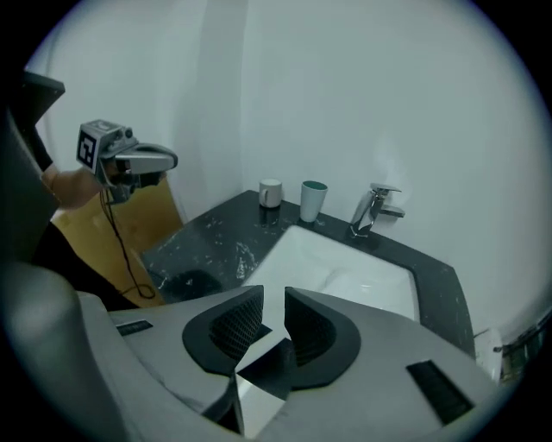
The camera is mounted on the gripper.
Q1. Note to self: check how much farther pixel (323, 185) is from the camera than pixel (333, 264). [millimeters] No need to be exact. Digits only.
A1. 73

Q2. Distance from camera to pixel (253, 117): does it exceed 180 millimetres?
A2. Yep.

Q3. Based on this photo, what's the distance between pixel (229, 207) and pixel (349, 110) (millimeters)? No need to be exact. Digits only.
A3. 543

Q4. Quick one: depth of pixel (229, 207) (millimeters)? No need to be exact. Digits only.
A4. 500

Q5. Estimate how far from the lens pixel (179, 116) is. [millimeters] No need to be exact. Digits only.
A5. 334

